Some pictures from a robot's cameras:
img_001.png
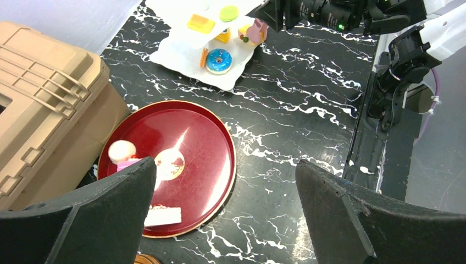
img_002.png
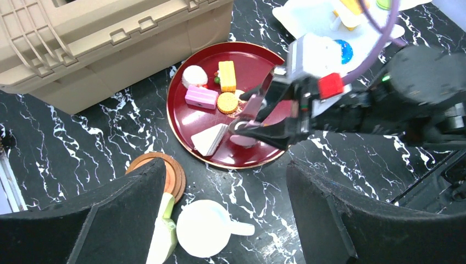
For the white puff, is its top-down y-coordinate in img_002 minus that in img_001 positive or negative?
Negative
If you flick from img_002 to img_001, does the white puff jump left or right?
Left
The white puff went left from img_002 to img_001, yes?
Yes
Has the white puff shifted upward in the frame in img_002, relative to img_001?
Yes
